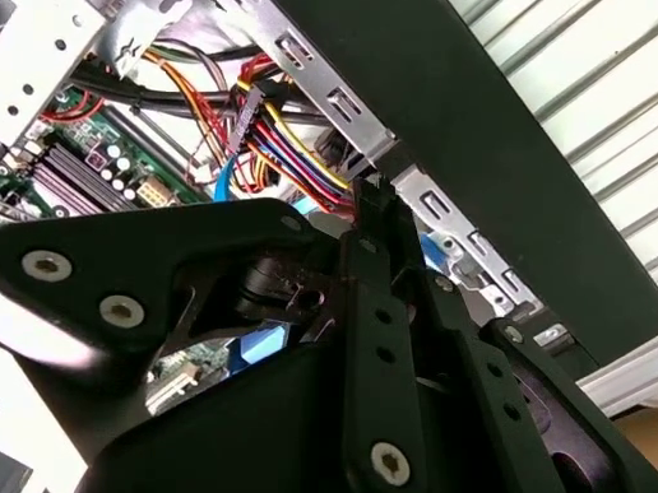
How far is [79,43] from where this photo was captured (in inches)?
6.16

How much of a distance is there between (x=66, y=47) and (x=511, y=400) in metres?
0.16

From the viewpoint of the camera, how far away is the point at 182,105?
10.81 inches

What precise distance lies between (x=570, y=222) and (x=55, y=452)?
6.37 inches

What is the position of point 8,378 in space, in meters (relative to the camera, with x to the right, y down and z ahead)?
(-0.044, 0.018, 0.069)

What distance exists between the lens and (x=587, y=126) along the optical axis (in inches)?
12.95

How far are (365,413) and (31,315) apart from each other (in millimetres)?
46

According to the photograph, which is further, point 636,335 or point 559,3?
point 559,3

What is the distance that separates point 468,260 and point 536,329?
0.128 ft

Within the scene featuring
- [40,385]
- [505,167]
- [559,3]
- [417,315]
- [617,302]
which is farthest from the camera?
[559,3]

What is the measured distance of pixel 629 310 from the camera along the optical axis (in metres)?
0.19

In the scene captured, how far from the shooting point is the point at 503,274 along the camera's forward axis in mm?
188

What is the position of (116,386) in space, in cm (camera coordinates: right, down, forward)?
(-3.0, 2.0, 7.1)

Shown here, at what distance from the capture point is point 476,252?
0.18m

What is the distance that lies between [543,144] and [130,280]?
132mm

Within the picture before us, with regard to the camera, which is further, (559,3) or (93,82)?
(559,3)

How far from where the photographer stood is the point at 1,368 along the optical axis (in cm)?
6.9

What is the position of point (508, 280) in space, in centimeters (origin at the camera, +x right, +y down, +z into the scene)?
(6.8, 1.3, 18.9)

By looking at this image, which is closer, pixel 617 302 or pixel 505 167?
pixel 505 167

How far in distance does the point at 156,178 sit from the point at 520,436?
0.30m

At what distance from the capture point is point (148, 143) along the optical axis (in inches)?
13.06

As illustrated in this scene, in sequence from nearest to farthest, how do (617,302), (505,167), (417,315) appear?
1. (417,315)
2. (505,167)
3. (617,302)

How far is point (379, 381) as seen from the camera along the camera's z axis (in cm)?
7.7
